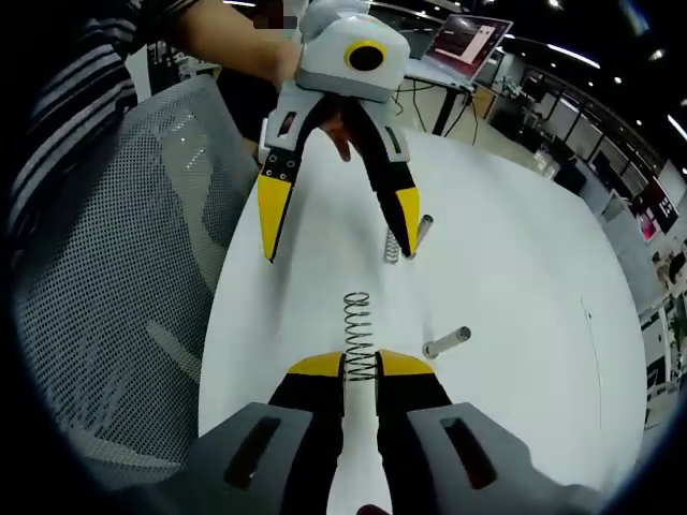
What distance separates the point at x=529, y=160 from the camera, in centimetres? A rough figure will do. 292cm.
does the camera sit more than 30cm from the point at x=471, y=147 Yep.
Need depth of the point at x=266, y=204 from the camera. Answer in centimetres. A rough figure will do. 13cm.
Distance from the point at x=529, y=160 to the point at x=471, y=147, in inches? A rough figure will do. 158in.
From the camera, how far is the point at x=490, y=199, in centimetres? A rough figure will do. 36cm.
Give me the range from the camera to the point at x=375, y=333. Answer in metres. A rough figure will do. 0.19m.
